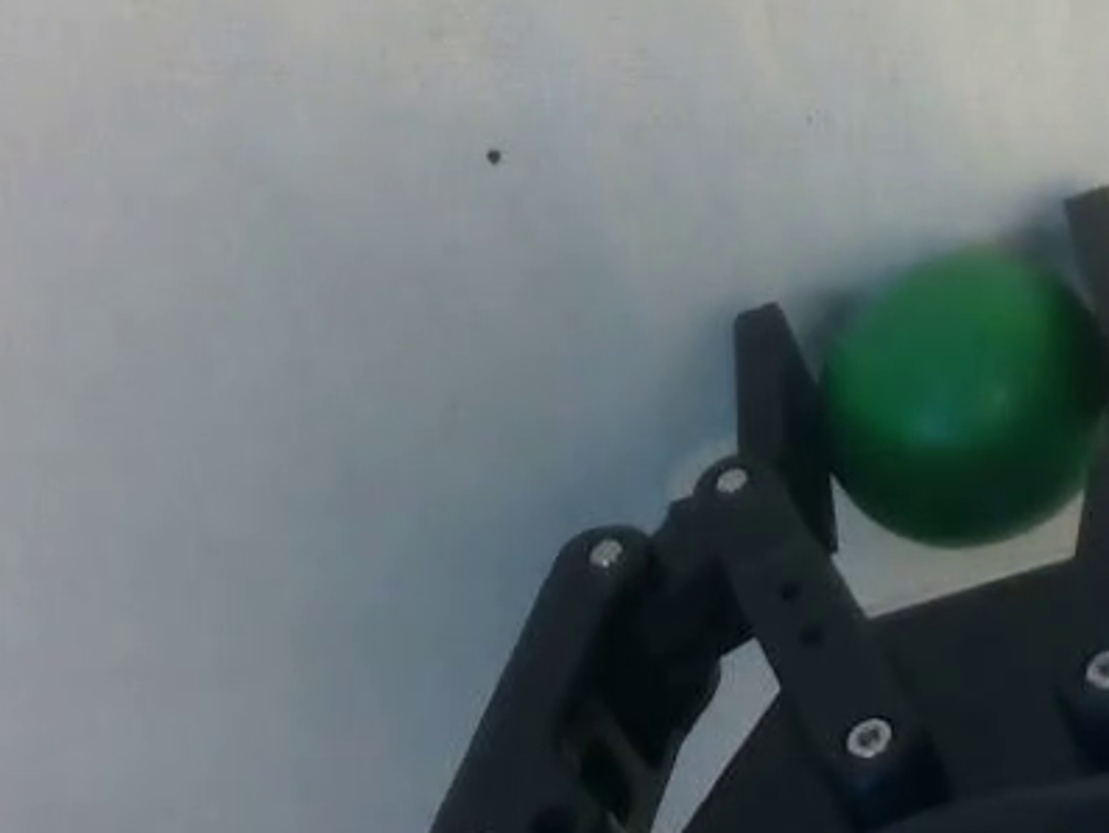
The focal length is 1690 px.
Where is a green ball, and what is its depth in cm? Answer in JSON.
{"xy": [962, 395], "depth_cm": 24.0}
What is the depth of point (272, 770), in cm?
33.4
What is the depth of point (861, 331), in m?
0.25
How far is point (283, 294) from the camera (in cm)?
26.9
